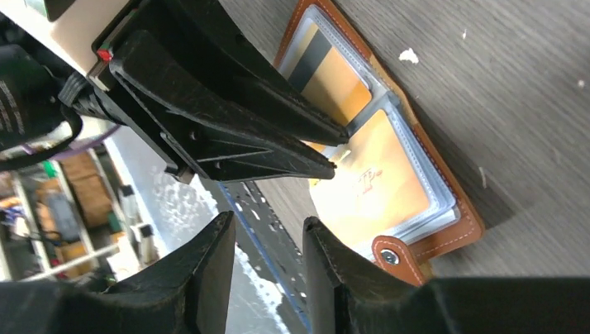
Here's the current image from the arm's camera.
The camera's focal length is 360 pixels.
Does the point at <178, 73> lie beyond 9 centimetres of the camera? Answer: Yes.
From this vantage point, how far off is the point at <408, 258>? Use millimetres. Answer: ~168 millimetres.
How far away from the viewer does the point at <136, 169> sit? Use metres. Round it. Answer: ~0.72 metres.
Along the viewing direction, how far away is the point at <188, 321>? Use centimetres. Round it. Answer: ~7 centimetres.
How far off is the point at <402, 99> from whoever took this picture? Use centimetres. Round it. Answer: ~18 centimetres.
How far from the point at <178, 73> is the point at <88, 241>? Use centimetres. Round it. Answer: ~396 centimetres.
